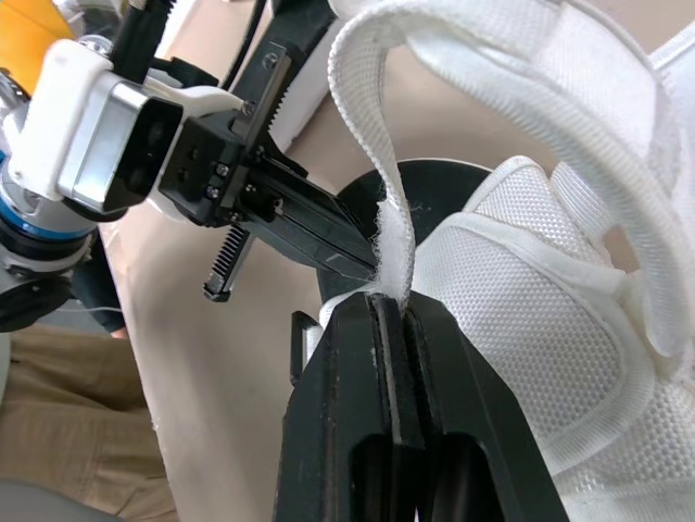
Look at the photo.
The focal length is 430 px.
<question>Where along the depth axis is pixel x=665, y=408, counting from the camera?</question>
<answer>3.3in</answer>
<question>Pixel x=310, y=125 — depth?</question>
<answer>12.0in</answer>
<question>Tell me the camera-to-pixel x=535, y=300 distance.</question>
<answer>4.4in</answer>
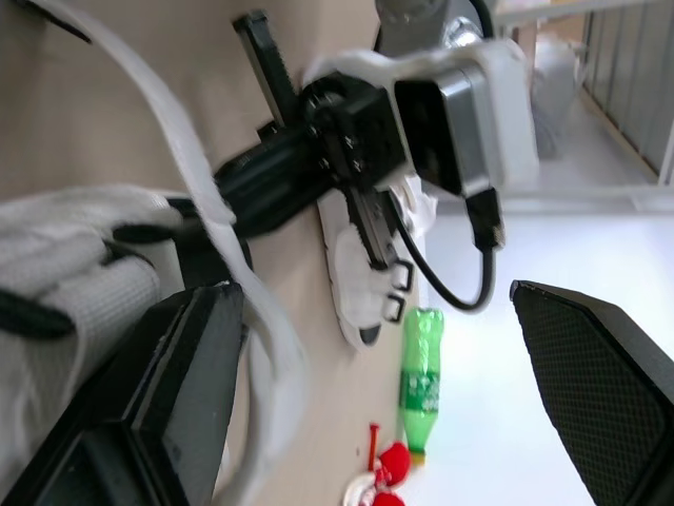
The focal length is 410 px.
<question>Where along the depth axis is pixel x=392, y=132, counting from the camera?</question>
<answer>6.4in</answer>
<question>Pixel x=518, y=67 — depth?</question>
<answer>5.0in</answer>
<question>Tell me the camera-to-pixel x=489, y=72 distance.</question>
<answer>4.9in</answer>
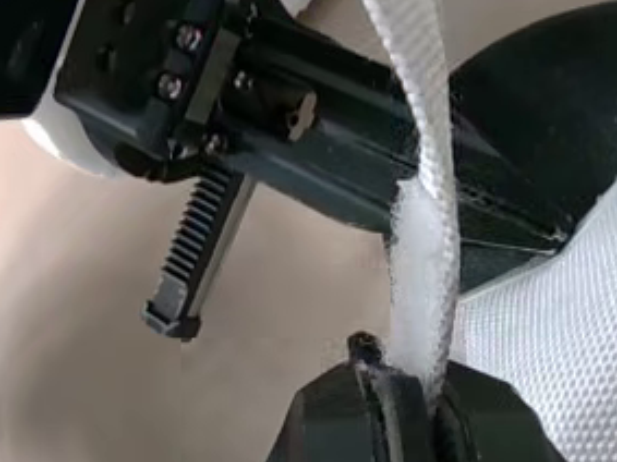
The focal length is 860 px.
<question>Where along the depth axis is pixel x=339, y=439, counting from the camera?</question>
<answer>2.8in</answer>
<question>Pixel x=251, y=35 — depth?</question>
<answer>6.8in</answer>
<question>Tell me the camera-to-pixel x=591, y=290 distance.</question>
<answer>5.4in</answer>
